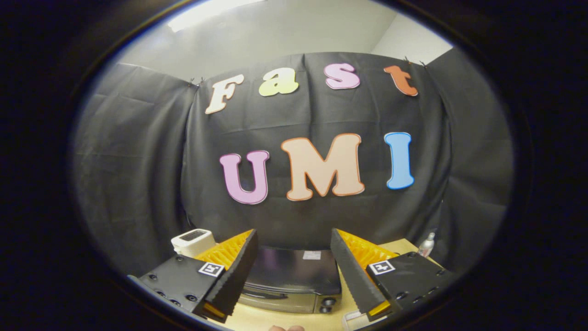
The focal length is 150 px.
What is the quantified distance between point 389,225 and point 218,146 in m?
1.09

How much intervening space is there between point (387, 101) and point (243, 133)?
2.643 ft

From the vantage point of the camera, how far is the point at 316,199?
705 millimetres

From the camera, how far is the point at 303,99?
2.280ft

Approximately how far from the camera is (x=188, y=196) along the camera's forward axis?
2.727ft

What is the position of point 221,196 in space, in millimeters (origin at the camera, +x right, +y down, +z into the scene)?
(-442, 170, 787)

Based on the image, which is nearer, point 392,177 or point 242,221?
point 392,177

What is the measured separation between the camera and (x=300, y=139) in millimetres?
698

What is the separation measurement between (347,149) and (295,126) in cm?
27.7

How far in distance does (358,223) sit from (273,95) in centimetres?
89.8

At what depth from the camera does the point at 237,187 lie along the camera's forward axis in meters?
0.76

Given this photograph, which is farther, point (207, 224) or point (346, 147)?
point (207, 224)

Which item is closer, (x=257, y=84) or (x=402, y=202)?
(x=402, y=202)

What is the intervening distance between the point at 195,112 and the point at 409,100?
142.7 cm

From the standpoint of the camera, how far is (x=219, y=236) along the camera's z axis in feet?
2.64

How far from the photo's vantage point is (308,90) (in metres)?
0.69

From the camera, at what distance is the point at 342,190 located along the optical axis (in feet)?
2.25

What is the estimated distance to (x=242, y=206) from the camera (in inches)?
30.19

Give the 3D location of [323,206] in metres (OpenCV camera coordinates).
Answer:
(0.126, 0.192, 0.703)

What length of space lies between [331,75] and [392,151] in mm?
575

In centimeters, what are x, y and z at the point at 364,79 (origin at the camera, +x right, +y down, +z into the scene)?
(37.7, -59.7, 63.3)
